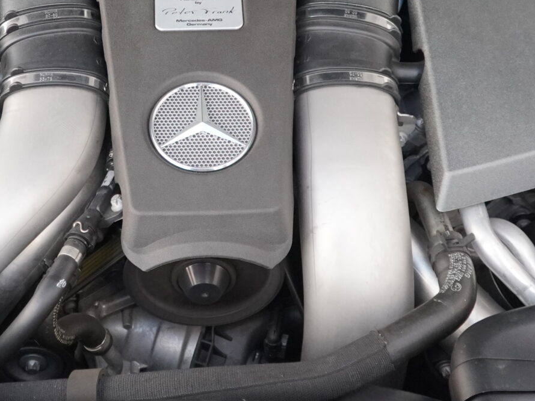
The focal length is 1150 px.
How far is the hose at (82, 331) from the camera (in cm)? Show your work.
Edge pixels: (53, 322), (111, 344)
True size ~ 4.7 cm
Size in pixels = sqrt((111 - 53)**2 + (344 - 322)**2) = 62 px
Distance from the camera = focal length * true size / size in pixels = 1150 * 4.7 / 62 = 87.2 cm
